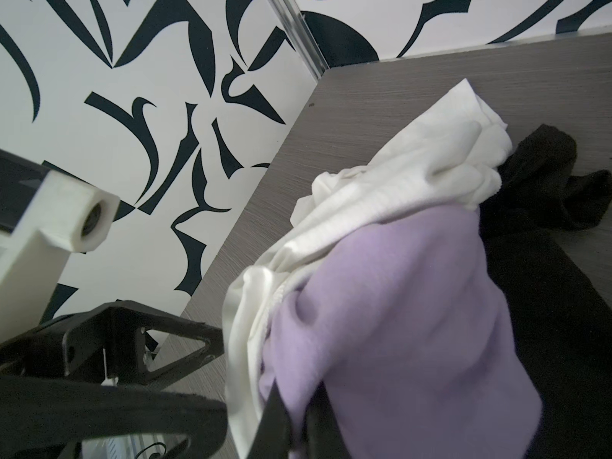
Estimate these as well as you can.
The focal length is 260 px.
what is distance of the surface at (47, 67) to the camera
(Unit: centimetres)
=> 35.0 cm
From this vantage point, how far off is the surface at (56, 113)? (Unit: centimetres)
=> 36.8 cm
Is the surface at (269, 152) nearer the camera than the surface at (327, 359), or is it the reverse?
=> the surface at (327, 359)
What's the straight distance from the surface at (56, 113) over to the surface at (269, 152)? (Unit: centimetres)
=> 37.4 cm
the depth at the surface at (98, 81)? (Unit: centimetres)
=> 38.9 cm
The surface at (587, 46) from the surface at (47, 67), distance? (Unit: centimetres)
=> 67.2 cm
